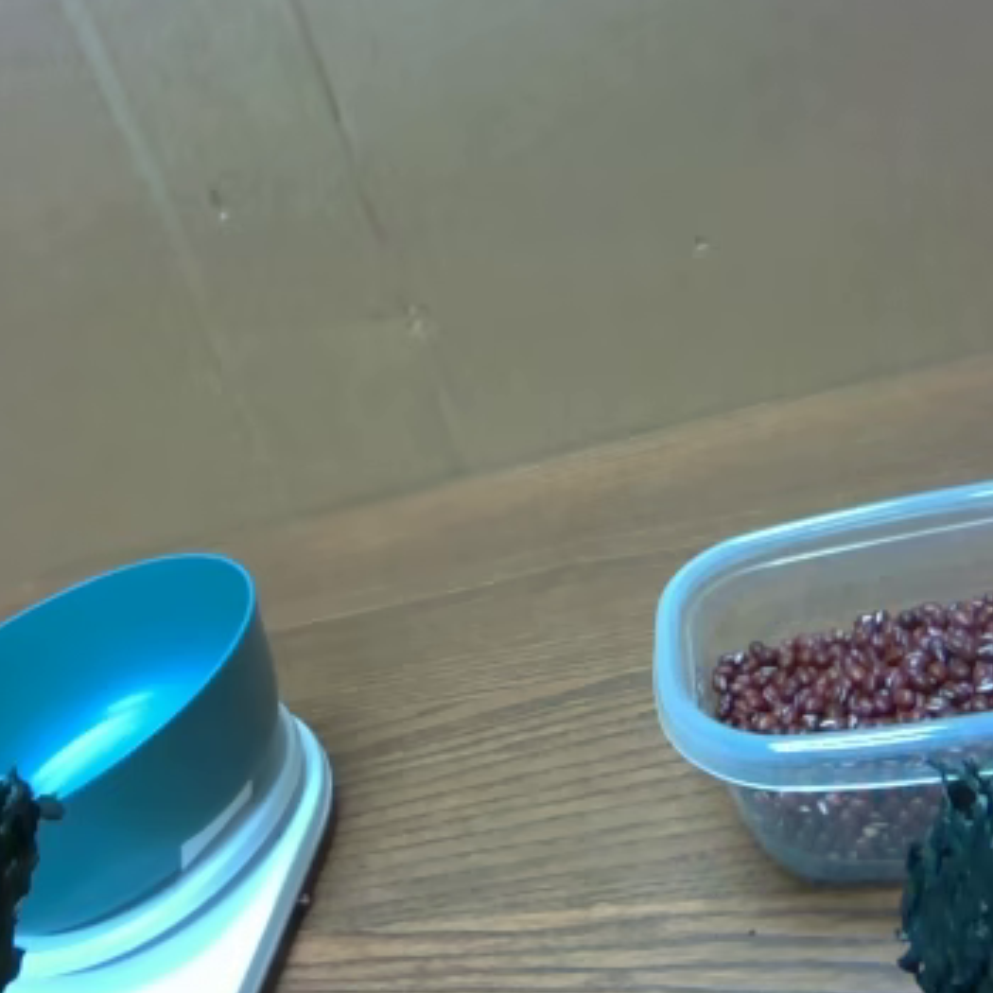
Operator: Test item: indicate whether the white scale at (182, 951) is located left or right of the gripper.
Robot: left
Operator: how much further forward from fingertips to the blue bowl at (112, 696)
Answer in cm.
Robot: 27.0
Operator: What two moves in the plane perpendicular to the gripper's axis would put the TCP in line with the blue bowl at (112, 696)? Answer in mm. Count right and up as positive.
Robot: [-173, -188]
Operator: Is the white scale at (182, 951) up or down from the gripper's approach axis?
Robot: down
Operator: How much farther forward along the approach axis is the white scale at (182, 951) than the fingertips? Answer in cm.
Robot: 14.7
